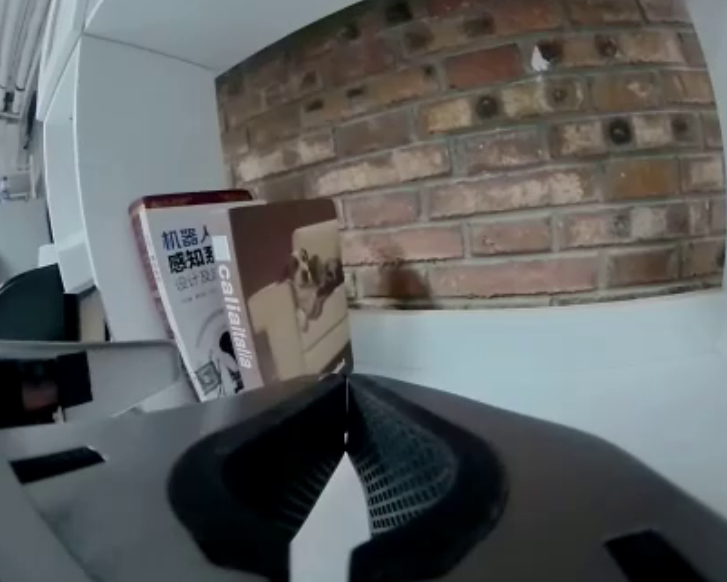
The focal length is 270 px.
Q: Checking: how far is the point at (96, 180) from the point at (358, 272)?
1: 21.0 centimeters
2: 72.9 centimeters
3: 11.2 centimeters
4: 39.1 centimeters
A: 4
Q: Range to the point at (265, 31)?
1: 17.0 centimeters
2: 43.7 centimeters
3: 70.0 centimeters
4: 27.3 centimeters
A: 4
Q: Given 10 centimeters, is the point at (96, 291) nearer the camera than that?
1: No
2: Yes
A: 1
